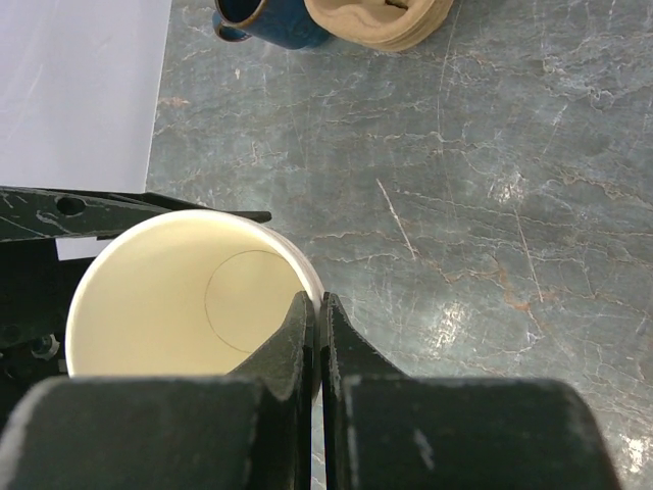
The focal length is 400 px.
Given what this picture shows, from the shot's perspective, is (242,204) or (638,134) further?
(242,204)

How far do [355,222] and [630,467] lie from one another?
234 mm

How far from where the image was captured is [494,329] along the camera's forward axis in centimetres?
26.8

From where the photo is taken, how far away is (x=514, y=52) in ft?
0.799

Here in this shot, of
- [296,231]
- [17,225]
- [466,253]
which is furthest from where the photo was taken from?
[296,231]

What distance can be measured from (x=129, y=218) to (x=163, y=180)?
0.381 m

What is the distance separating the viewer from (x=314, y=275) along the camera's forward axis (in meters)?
0.142

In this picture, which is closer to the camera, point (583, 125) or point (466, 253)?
point (583, 125)

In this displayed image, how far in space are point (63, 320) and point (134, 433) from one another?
0.578 ft

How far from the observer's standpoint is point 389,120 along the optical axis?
303 millimetres

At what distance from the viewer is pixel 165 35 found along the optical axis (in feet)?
1.606

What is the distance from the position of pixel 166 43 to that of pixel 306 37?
0.261 metres

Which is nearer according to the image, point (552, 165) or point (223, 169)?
point (552, 165)

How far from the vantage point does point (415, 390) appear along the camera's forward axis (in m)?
0.034

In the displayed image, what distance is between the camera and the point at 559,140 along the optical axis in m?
0.233

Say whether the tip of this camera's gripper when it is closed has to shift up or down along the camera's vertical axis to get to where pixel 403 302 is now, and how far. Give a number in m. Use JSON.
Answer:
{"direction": "down", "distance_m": 0.023}

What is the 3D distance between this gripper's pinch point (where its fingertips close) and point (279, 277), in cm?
5.2

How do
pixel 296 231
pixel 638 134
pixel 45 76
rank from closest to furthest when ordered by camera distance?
pixel 638 134
pixel 296 231
pixel 45 76

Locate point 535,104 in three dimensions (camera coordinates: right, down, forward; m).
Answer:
(0.127, -0.085, 0.239)

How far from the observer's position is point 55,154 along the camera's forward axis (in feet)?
1.701

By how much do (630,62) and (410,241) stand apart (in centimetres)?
16.3

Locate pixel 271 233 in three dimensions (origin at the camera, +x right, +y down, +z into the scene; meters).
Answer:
(-0.018, -0.004, 0.135)

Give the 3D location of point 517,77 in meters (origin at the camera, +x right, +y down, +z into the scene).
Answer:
(0.119, -0.104, 0.244)

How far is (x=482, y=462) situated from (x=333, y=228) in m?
0.318

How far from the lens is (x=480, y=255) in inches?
10.59

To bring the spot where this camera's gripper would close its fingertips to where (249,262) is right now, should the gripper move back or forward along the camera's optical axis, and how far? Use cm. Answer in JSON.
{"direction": "forward", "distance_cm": 4.7}

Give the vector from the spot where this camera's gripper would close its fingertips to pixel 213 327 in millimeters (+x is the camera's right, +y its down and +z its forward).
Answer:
(-53, 19, 47)
